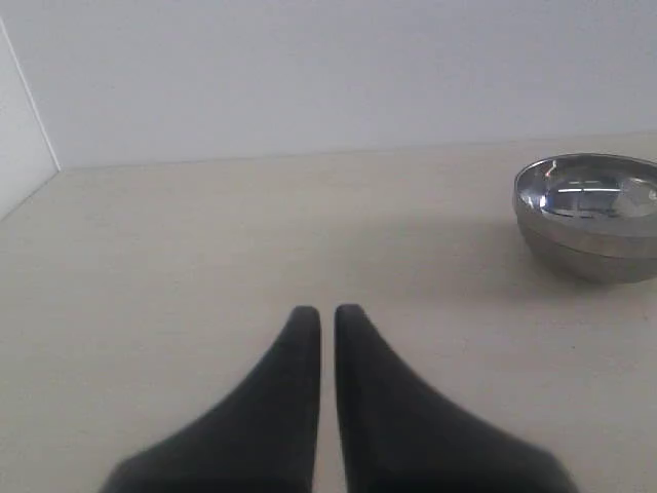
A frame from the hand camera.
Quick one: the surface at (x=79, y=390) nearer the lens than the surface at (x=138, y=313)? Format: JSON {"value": true}
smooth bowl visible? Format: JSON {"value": true}
